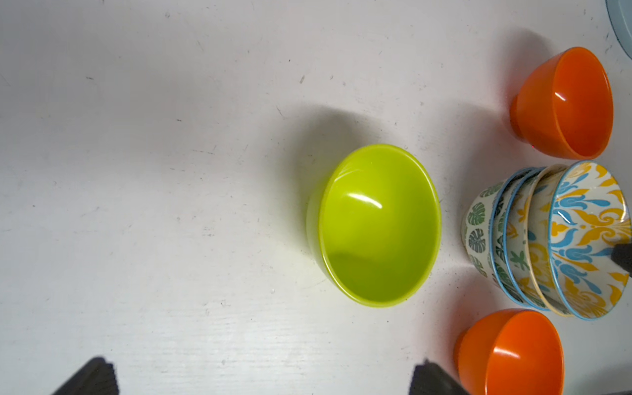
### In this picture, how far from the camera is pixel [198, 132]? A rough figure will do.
9 in

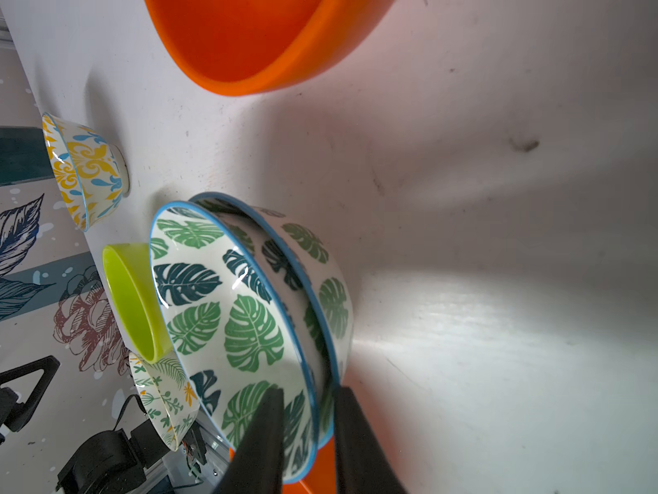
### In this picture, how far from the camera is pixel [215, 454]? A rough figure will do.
15 in

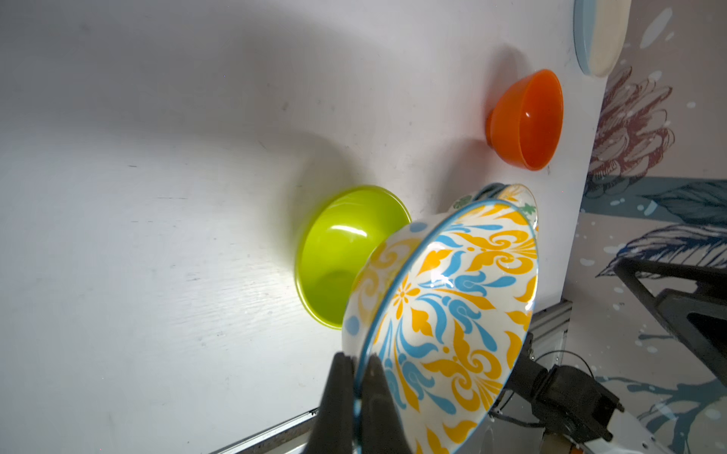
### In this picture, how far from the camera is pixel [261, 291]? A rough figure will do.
9 in

